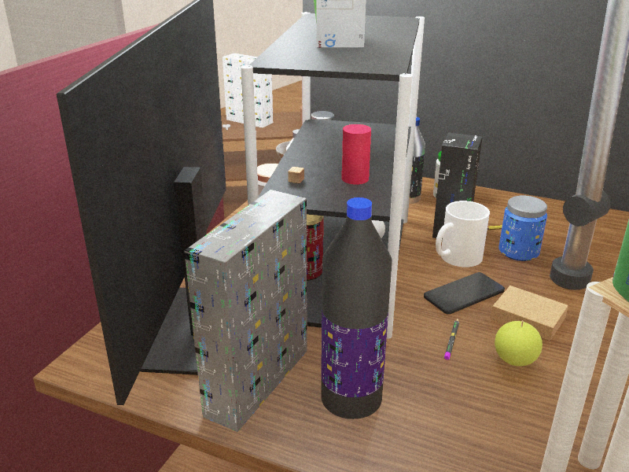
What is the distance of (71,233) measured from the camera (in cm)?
135.4

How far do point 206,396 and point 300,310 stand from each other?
0.187 m

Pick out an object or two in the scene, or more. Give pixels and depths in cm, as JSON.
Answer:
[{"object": "phone", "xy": [463, 293], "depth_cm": 114.6}]

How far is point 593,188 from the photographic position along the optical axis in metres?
1.086

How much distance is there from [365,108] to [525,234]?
0.590 m

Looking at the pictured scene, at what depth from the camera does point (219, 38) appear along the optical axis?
463.8 cm

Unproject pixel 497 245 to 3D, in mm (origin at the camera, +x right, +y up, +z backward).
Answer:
(373, -20, -1311)

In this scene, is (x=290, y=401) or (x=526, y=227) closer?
(x=290, y=401)

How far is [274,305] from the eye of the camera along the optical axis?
0.874 metres

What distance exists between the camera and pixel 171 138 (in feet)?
2.919

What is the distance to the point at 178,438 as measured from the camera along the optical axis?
881 millimetres

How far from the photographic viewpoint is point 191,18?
964 mm

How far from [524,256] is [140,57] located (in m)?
0.825

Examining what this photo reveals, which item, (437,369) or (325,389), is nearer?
(325,389)

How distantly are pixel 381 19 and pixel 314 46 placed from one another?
0.254 metres

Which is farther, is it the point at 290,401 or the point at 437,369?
the point at 437,369

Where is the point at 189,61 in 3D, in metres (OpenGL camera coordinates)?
(-0.187, 0.260, -0.961)

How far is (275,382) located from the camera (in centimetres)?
93.8
